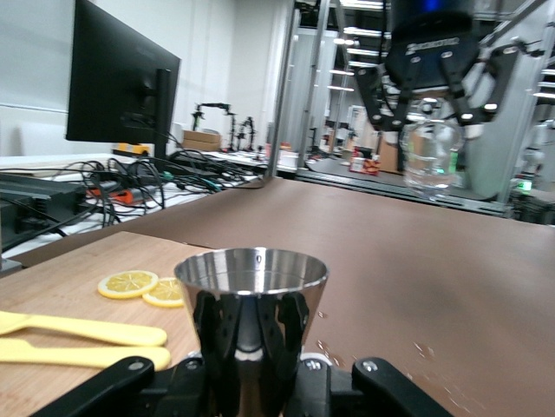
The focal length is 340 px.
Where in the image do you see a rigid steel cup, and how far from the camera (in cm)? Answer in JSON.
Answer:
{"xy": [251, 327], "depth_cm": 8.8}

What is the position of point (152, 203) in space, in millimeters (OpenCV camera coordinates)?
(-296, -19, 772)

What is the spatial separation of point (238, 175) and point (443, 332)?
107.0 cm

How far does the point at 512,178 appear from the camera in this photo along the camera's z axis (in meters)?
1.881

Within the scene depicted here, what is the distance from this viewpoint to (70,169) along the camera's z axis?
809 mm

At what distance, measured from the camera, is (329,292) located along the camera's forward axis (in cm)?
44.6

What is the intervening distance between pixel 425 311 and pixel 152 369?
1.323 ft

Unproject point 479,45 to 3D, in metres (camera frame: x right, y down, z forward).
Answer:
(0.188, -0.157, 0.315)

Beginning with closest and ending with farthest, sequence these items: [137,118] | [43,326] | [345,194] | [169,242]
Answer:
[43,326]
[169,242]
[137,118]
[345,194]

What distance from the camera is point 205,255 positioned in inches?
5.18

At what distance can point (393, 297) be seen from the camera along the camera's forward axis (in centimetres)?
45.7

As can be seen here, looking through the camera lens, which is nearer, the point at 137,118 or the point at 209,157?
the point at 137,118

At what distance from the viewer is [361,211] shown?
1.028 metres

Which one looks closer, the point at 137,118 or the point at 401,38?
the point at 401,38

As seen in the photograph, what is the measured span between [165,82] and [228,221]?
58.1 cm

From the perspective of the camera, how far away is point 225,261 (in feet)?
0.450

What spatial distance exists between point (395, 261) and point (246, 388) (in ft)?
1.837

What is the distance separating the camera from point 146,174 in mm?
839
